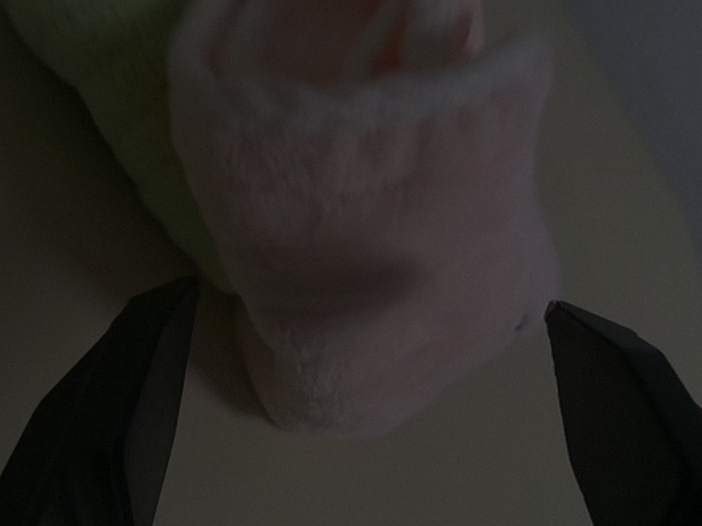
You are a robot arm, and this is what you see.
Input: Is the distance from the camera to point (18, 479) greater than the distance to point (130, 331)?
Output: no
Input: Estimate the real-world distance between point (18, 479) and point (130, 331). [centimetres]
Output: 3.0 cm
